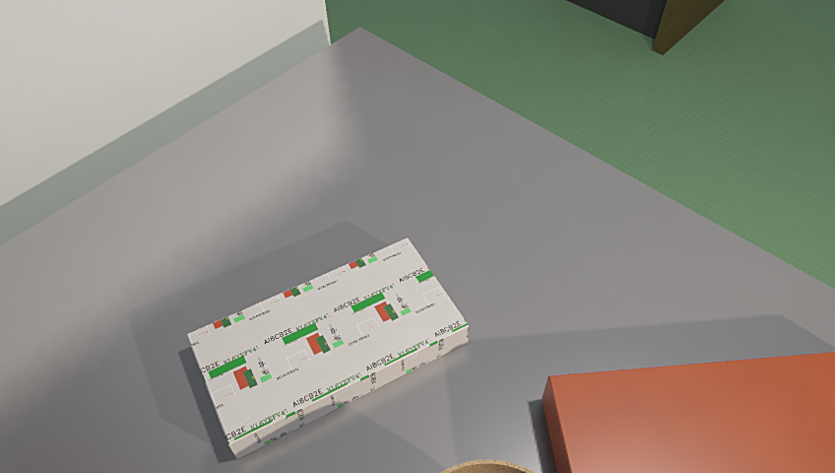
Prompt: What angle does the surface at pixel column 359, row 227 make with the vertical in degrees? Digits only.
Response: 90

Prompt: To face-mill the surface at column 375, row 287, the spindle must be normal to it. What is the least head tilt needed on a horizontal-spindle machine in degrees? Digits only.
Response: 90

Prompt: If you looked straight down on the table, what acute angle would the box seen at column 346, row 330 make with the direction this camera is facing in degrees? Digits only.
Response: 62

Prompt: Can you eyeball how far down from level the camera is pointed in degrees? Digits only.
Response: 51

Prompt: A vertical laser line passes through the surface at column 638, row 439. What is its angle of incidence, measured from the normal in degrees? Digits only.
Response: 0

